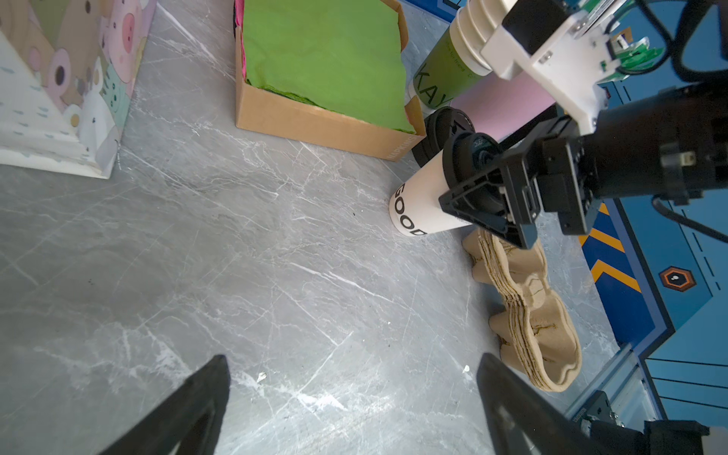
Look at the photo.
> fingertips to the white cup @ [417, 205], forward component along the approach axis only, in inches? Round it. Return JSON.
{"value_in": 8}
> How much higher or lower than the tool line is the box @ [315, 122], as seen by the wrist camera, in inches? Round it. Return JSON. Use signs: + is down.
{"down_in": -2}
> displacement to the green napkin @ [322, 51], fingertip origin, gripper axes
Answer in inches. Round it. Return JSON. Use signs: + is right and down and forward.
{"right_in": -1, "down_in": -5, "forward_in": 10}
> Should the jaws be shifted right to match up with the box @ [315, 122]? Return JSON.
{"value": false}
> What's the left-right separation from the fingertips to the white cup @ [417, 205], in inches? Round it. Return JSON. Count right as positive.
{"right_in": 3}
> How far forward is the box @ [315, 122], measured from the fingertips along where the gripper points, in inches? Round it. Return JSON.
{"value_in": 8}
